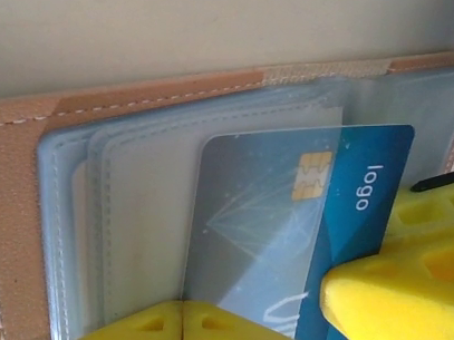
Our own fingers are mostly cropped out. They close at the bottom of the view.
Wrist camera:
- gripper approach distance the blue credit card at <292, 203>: 11 mm
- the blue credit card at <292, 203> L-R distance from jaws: 23 mm to the right
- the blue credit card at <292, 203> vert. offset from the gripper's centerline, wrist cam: 23 mm up
